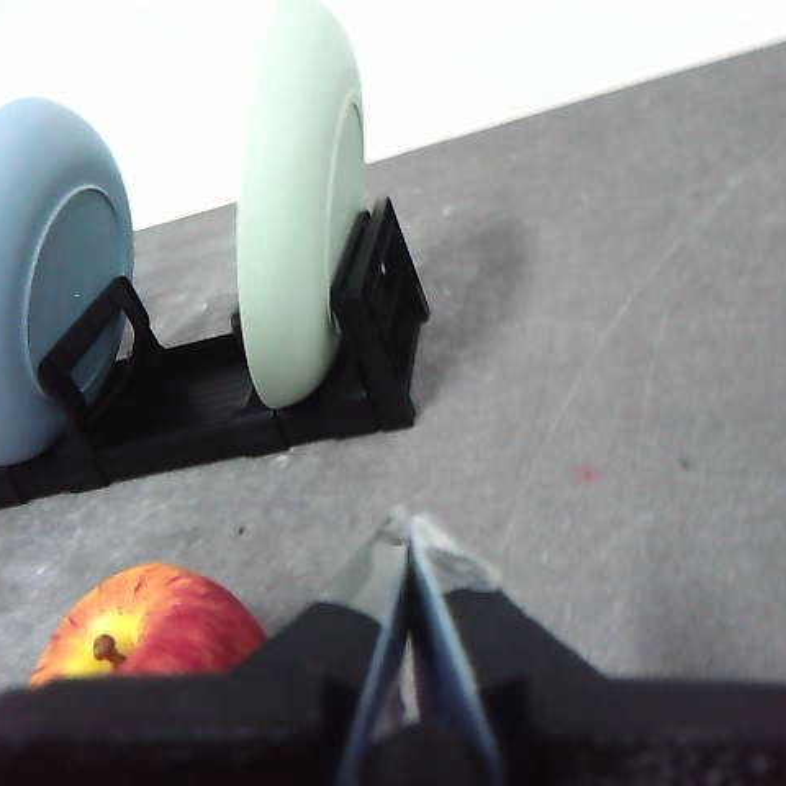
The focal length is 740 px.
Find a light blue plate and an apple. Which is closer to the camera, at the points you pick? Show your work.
Light blue plate: pixel (28, 230), depth ≈ 34.5 cm
Apple: pixel (159, 618), depth ≈ 21.8 cm
Depths: 21.8 < 34.5
Closer: apple
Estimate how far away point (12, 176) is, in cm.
33.3
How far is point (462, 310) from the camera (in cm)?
44.7
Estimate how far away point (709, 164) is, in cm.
49.6
